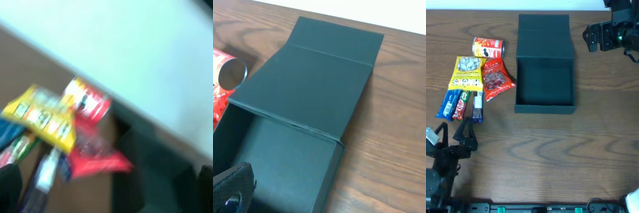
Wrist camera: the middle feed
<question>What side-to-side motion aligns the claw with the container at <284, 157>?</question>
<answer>Maybe 11.3 centimetres left.</answer>
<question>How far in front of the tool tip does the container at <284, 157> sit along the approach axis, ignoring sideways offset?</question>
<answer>That'd be 21.4 centimetres.</answer>
